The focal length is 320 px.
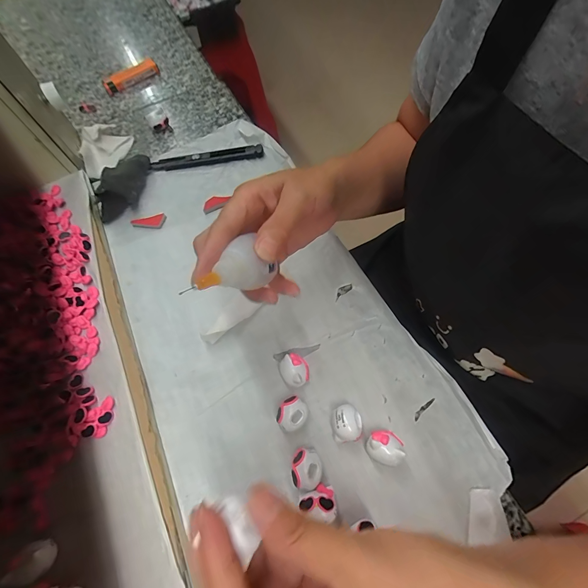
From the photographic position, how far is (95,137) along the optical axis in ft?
1.266

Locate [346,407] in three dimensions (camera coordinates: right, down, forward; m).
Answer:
(0.040, 0.085, 0.240)

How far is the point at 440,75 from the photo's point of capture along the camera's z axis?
0.227 metres

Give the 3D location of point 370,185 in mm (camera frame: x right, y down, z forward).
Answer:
(67, -96, 282)

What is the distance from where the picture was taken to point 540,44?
0.572ft

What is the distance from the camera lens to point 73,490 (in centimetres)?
23.0

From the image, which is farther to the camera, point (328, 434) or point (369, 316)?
point (369, 316)

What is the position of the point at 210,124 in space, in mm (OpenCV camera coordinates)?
(-106, -215, 407)

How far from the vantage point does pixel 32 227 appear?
32.2 centimetres

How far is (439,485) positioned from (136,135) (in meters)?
0.489

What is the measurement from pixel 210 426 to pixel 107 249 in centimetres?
20.2

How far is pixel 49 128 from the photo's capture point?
1.096ft

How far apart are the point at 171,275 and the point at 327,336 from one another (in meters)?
0.162

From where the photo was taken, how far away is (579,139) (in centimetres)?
17.4

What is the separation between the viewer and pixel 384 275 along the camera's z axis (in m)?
0.397

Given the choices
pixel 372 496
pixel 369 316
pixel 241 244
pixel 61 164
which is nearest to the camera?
pixel 241 244

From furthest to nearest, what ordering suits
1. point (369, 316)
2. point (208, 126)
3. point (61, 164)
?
1. point (208, 126)
2. point (61, 164)
3. point (369, 316)

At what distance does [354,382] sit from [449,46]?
250 mm

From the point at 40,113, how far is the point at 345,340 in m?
0.388

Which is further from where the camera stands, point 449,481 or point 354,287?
point 354,287

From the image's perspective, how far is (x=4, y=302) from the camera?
0.276 m

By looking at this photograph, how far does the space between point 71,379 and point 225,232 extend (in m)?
0.186

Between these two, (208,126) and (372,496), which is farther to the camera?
(208,126)
